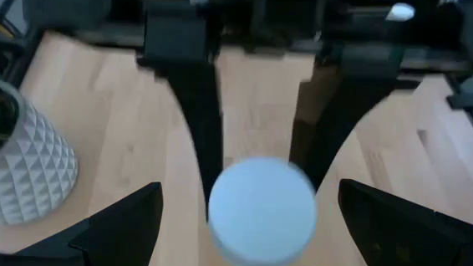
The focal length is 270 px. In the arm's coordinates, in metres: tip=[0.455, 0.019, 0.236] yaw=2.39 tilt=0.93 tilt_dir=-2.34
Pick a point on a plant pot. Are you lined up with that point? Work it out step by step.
Plant pot: at (11, 191)
Spot straight below the gripper: (249, 189)
Gap right in the image ≈ -0.225 m
Gap up in the image ≈ 0.062 m
Image right, in the arm's axes = (cos(yaw), sin(yaw)) = (cos(2.39), sin(2.39)) = (-0.731, 0.683)
Image up, in the arm's axes = (-sin(yaw), cos(yaw)) = (-0.683, -0.731)
Move = gap right × image right + gap up × image up = -0.225 × (-0.731, 0.683) + 0.062 × (-0.683, -0.731) = (0.122, -0.199) m
New position = tip + move = (0.455, 0.019) + (0.122, -0.199) = (0.577, -0.180) m
Length of the move = √(0.122² + (-0.199)²) = 0.233 m
Lined up (within 0.02 m)? 0.233 ≥ 0.02, so no
